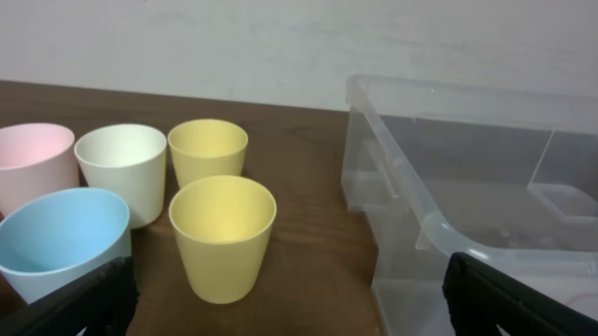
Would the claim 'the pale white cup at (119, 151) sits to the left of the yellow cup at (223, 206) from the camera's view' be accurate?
yes
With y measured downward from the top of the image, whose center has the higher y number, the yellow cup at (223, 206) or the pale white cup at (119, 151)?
the yellow cup
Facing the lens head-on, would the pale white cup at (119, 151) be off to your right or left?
right
